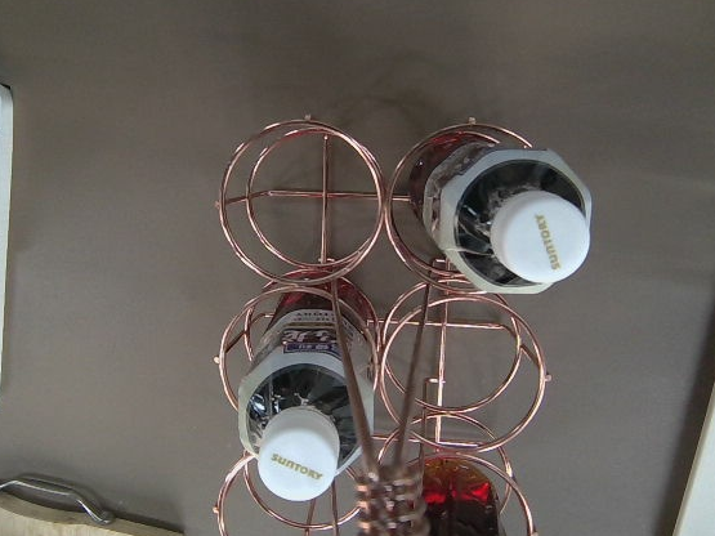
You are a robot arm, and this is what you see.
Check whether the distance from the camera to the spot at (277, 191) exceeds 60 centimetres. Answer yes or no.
no
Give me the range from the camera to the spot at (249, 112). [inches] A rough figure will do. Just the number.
16
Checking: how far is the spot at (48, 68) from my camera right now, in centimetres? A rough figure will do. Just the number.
43
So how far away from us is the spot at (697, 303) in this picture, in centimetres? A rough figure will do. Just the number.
41
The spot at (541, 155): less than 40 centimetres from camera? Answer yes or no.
yes
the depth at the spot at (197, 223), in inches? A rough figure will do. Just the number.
17
